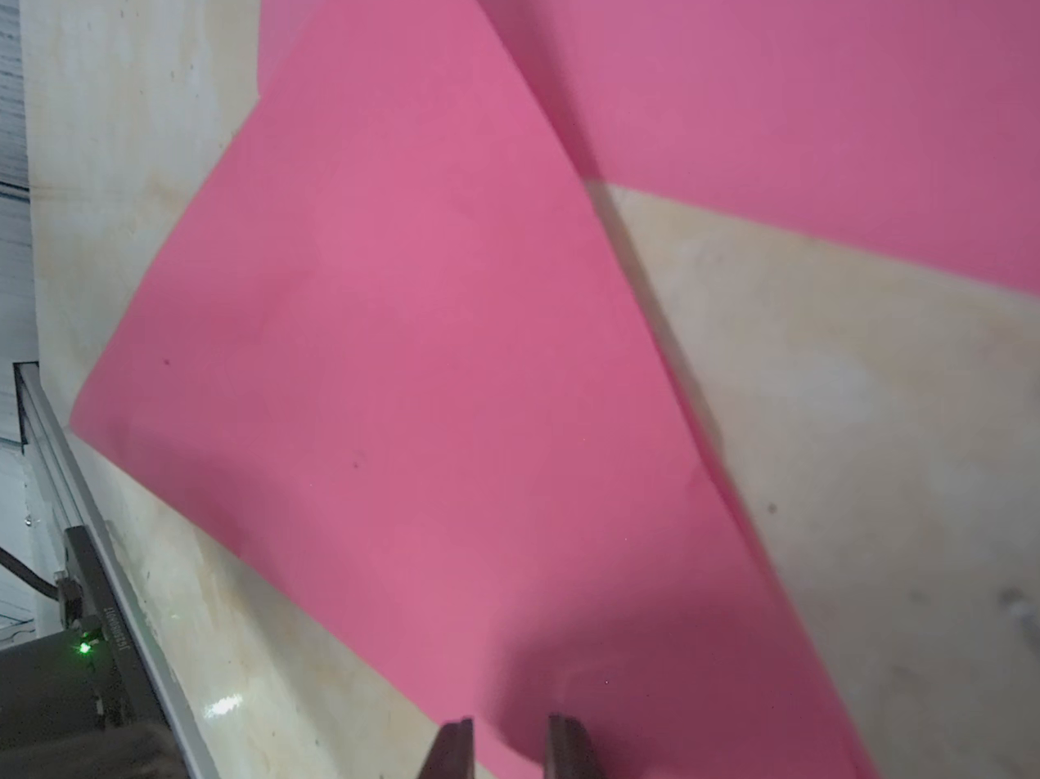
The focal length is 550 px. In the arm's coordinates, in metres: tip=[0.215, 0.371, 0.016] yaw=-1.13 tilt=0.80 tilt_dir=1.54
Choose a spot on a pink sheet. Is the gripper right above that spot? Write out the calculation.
Pink sheet: at (997, 91)
Spot straight below the gripper: (524, 728)
Gap right in the image ≈ 0.055 m
Gap up in the image ≈ 0.084 m
Image right, in the arm's axes = (cos(yaw), sin(yaw)) = (cos(-1.13), sin(-1.13)) = (0.427, -0.904)
Image up, in the arm's axes = (-sin(yaw), cos(yaw)) = (0.904, 0.427)
Move = gap right × image right + gap up × image up = 0.055 × (0.427, -0.904) + 0.084 × (0.904, 0.427) = (0.099, -0.014) m
Target = tip + move = (0.215, 0.371) + (0.099, -0.014) = (0.314, 0.357) m
Distance to move = √(0.099² + (-0.014)²) = 0.100 m
Lined up (within 0.02 m)? 0.100 ≥ 0.02, so no
